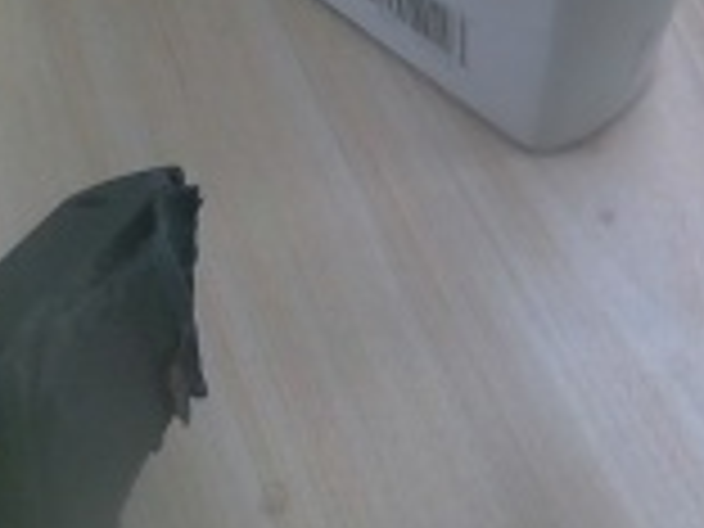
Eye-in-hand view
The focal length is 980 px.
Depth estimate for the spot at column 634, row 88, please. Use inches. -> 7.6 inches
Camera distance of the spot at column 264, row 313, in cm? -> 19.9 centimeters
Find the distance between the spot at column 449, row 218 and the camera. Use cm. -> 20.1 centimeters
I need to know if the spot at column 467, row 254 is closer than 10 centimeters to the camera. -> no
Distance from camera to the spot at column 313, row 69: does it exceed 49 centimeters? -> no
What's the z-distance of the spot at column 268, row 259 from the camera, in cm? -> 20.2 centimeters
